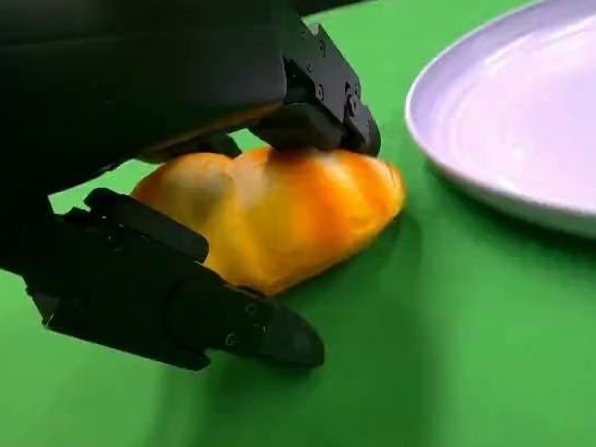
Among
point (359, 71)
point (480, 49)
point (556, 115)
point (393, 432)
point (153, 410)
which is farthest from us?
point (359, 71)

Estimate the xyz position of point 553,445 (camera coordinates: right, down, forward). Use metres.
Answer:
(0.055, 0.048, 0.091)

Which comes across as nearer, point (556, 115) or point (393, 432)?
point (393, 432)

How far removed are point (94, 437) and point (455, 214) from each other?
146mm

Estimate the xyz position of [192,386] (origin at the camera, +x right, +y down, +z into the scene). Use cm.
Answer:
(-3.5, 5.4, 14.0)

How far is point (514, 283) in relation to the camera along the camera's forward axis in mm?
125

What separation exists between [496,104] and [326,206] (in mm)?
114

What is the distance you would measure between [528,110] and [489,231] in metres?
0.076

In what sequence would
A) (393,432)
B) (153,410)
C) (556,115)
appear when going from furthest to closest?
(556,115) > (153,410) > (393,432)

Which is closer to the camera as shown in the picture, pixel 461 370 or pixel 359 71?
pixel 461 370

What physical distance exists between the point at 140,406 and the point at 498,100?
0.198 m

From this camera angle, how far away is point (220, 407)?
0.427 ft

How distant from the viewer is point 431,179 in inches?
7.08

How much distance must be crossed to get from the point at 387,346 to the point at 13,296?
0.222 meters

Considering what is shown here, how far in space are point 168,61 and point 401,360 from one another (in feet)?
0.317

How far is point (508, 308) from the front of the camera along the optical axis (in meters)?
0.120

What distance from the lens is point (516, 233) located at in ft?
0.459

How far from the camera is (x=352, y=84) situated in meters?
0.153

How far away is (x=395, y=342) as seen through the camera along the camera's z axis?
125mm

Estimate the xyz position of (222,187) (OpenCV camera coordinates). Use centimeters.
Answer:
(-2.5, -1.2, 13.9)

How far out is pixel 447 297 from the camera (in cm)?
13.0

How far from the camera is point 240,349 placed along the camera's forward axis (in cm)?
10.6

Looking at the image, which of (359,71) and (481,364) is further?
(359,71)
